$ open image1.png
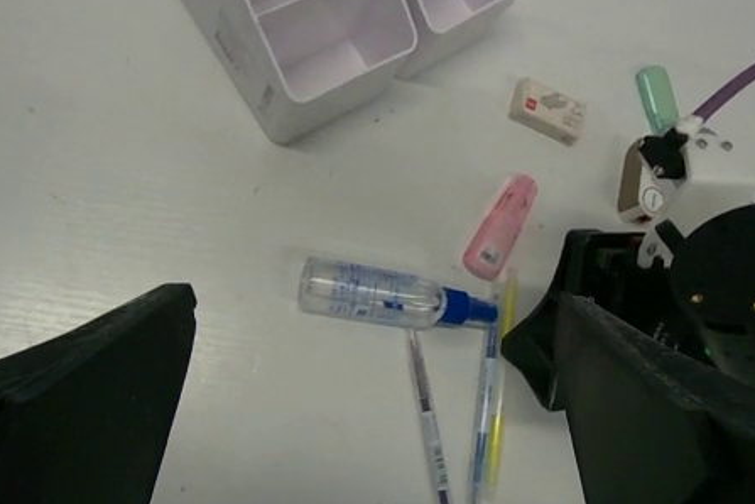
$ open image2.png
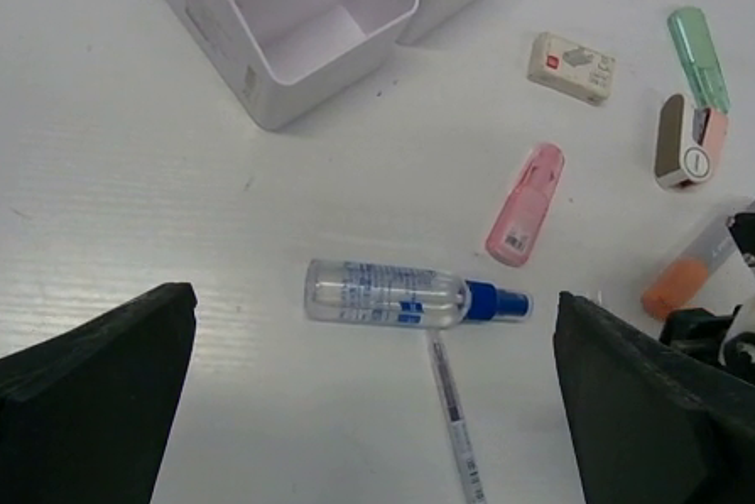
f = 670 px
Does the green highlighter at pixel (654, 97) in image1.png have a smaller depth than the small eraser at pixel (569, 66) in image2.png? No
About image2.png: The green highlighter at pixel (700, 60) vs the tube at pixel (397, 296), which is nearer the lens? The tube
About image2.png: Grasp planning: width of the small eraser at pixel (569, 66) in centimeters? 3.4 cm
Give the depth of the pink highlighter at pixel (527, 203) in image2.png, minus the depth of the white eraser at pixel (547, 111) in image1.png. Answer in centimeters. -8.5 cm
